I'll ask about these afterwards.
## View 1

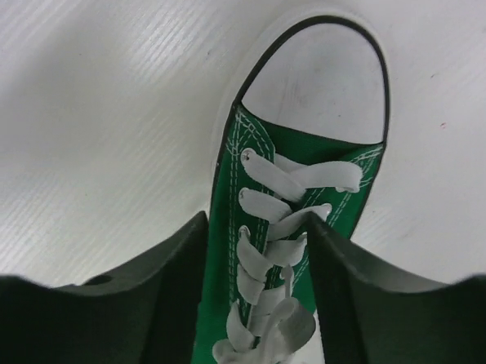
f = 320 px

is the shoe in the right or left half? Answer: Right.
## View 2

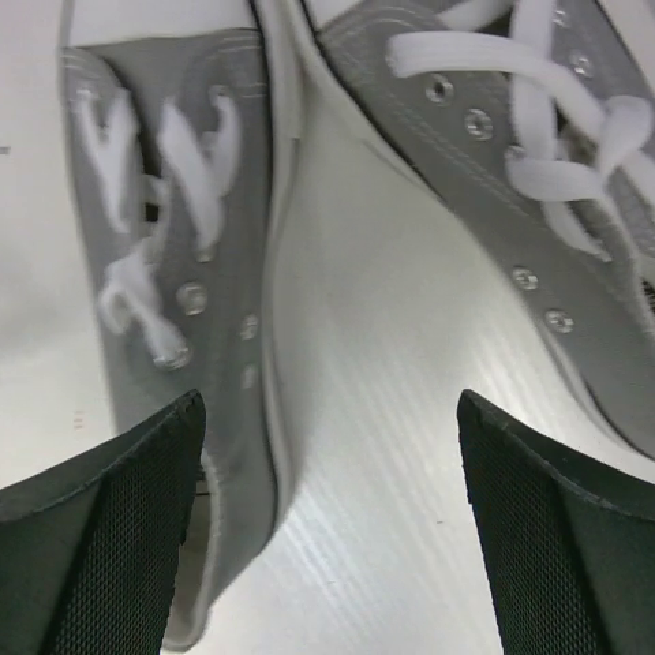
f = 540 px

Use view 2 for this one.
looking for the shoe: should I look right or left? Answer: Right.
